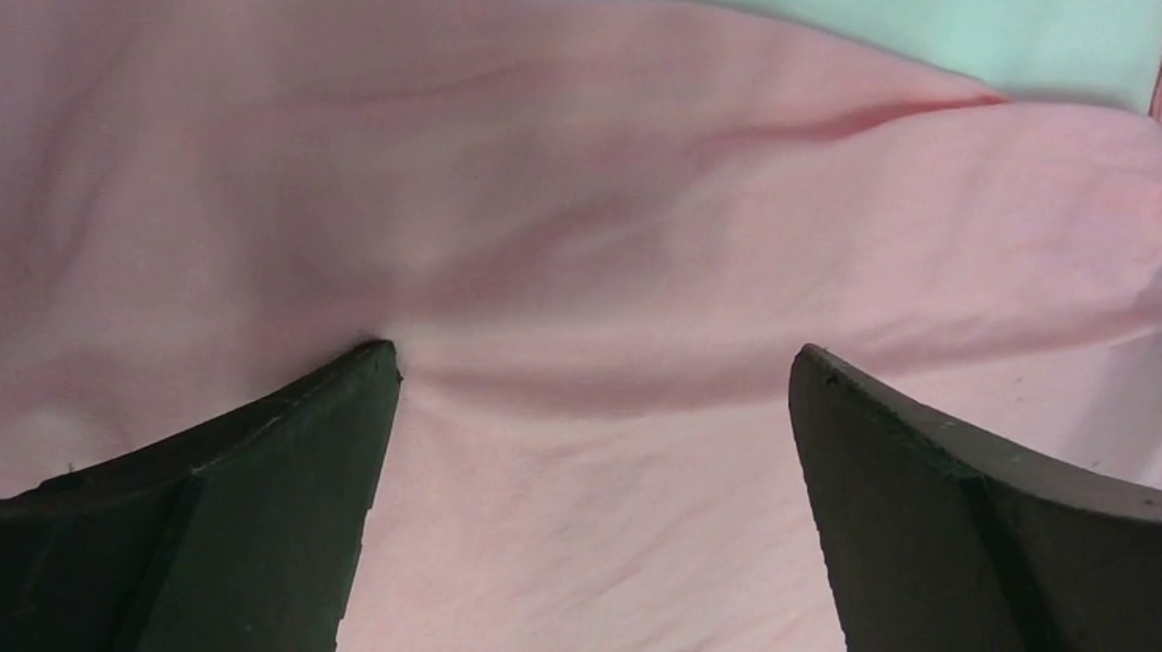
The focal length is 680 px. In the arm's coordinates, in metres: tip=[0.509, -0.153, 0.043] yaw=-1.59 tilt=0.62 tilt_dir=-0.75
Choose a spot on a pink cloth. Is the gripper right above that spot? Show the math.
Pink cloth: pixel (283, 140)
Spot straight below the gripper: (546, 319)
Gap right in the picture ≈ -0.052 m
Gap up in the picture ≈ 0.049 m
Picture right, in the arm's axes = (cos(yaw), sin(yaw)) = (cos(-1.59), sin(-1.59)) = (-0.019, -1.000)
Picture up, in the arm's axes = (-sin(yaw), cos(yaw)) = (1.000, -0.019)
Move = gap right × picture right + gap up × picture up = -0.052 × (-0.019, -1.000) + 0.049 × (1.000, -0.019) = (0.050, 0.051) m
Goal = tip + move = (0.509, -0.153) + (0.050, 0.051) = (0.559, -0.102) m
Distance to move = √(0.050² + 0.051²) = 0.071 m
Lined up (within 0.02 m)? 0.071 ≥ 0.02, so no
